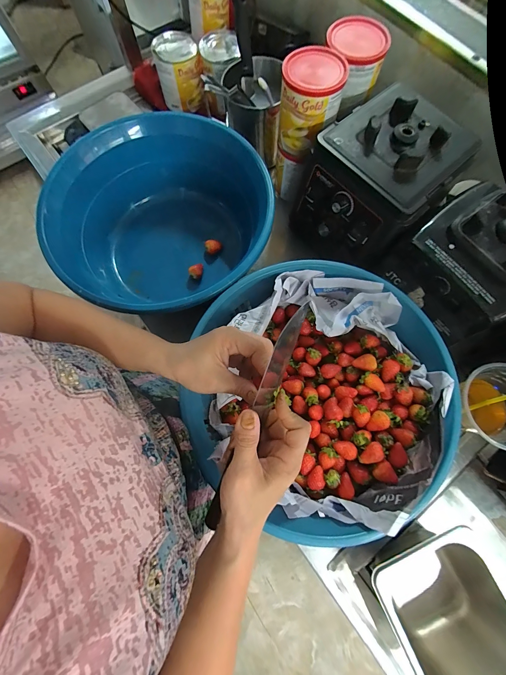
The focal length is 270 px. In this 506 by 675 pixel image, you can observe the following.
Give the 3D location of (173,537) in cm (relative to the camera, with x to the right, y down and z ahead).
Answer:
(-5.7, 14.4, 19.6)

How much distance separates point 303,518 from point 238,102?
0.697 m

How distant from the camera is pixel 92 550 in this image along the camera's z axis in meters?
0.165

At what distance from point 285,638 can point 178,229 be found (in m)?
1.469

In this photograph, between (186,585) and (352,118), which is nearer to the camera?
(186,585)

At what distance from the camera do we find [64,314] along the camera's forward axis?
0.296 metres

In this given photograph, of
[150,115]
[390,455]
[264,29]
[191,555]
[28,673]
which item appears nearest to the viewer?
[28,673]

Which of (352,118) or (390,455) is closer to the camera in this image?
(390,455)

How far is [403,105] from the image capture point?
0.414 meters

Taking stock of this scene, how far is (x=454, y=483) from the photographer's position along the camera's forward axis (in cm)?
48.1

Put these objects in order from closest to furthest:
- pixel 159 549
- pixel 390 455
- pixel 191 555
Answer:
pixel 159 549
pixel 191 555
pixel 390 455

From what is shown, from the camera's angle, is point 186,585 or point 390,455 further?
point 390,455

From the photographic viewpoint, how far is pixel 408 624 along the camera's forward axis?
42.5 cm

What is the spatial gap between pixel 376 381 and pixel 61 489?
1.241 feet

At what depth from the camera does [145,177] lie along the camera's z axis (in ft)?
1.860

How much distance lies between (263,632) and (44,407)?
140.2 cm

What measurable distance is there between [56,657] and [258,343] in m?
0.223

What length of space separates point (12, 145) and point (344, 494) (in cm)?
222.2

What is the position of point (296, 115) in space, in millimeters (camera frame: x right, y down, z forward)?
(69, -353, 434)

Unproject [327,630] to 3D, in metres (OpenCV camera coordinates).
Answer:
(0.282, 1.108, 1.033)

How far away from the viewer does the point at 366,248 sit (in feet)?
1.523

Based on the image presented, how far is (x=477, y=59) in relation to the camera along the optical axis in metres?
0.452

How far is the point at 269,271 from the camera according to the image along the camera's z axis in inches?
16.52
